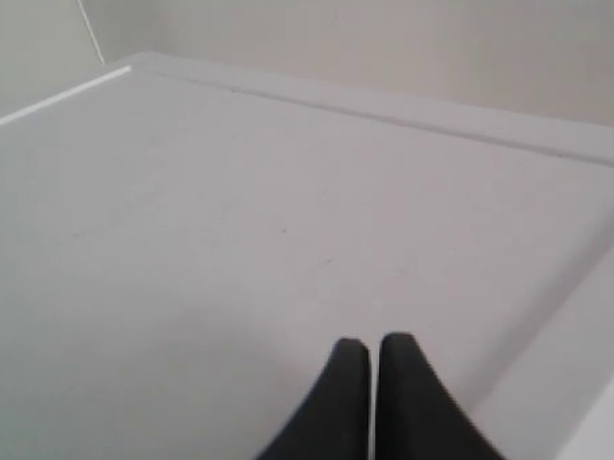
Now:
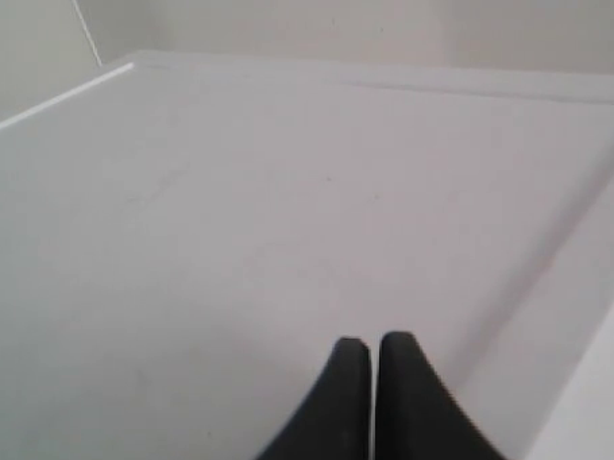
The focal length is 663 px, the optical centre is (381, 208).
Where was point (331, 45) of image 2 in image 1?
[332, 50]
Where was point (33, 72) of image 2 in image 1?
[33, 70]
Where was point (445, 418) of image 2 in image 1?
on the gripper
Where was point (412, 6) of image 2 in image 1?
[414, 13]
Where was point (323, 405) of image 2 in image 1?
on the gripper
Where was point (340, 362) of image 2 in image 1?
on the gripper
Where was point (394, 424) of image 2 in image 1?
on the gripper
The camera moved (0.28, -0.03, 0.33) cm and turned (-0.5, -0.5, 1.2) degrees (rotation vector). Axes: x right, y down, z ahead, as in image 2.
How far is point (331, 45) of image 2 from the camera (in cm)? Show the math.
Match in image 1: (332, 50)
Lens distortion: small
With the camera's turn undone = (332, 50) rotated by (0.5, 0.5, -1.2) degrees = (334, 45)
Shift in x = 334 - 331 = 3 px, too small to triangulate
Estimated depth ≈ 66.2 cm
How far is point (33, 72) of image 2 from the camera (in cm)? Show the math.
Match in image 1: (33, 70)
Lens distortion: small
With the camera's turn undone = (33, 70) rotated by (0.5, 0.5, -1.2) degrees = (37, 72)
Shift in x = 37 - 33 = 4 px, too small to triangulate
Estimated depth ≈ 92.7 cm
